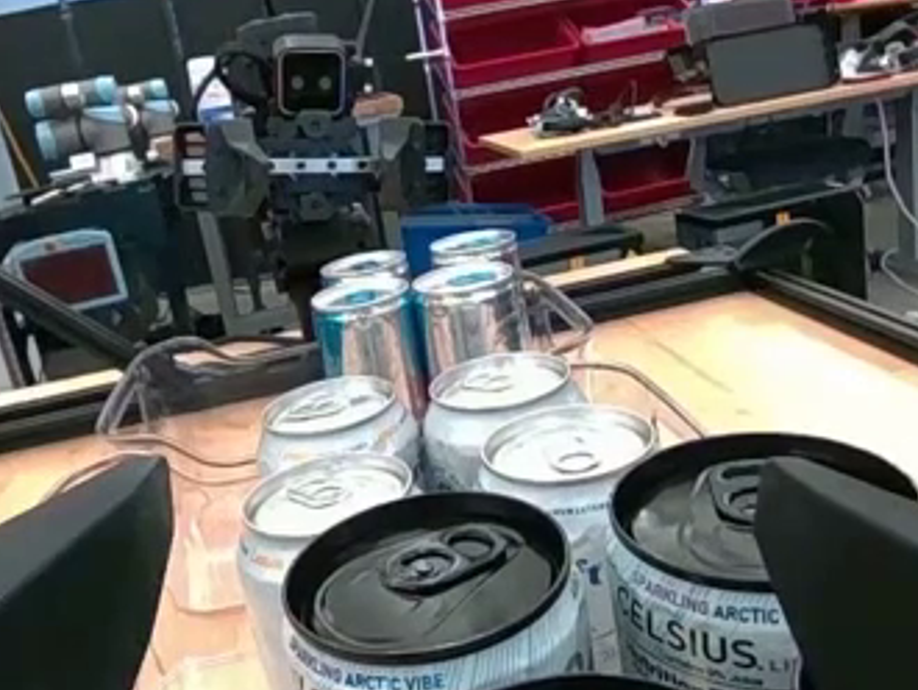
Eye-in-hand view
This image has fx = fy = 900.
> In this image, how far are the gripper's fingertips from the blue-marked can seen at column 363, row 315?
1. 22 cm 2. 84 cm 3. 35 cm 4. 54 cm
3
> Quick check: fingertips to the plain silver-topped can seen at column 499, row 385, along the approach axis, how far?
1. 11 cm 2. 83 cm 3. 22 cm 4. 43 cm
3
> Exercise: find the lateral displacement from the fingertips to the plain silver-topped can seen at column 499, row 385.
1. right 3 cm 2. left 3 cm
1
